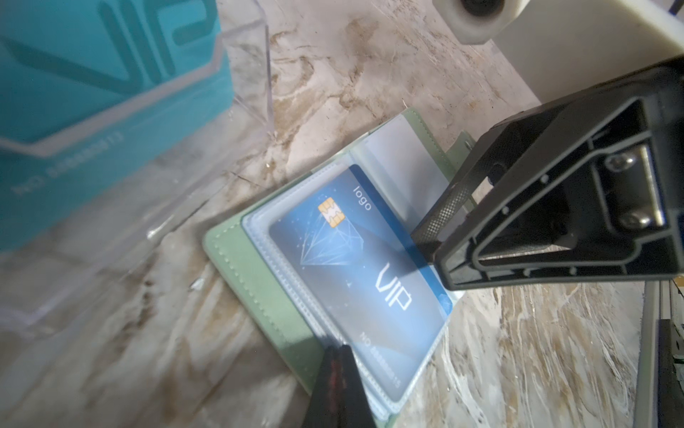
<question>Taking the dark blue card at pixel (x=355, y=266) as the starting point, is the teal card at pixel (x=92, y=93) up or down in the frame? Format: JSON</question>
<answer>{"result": "up"}</answer>
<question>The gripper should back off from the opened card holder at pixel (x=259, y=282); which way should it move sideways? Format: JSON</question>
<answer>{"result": "right"}</answer>
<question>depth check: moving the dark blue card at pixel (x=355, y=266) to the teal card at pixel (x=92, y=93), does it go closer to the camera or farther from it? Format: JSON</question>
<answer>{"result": "closer"}</answer>
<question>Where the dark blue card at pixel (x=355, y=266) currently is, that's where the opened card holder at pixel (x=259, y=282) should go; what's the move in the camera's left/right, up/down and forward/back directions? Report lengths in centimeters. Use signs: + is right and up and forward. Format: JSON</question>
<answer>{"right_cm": 3.7, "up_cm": 0.3, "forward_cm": 1.5}</answer>
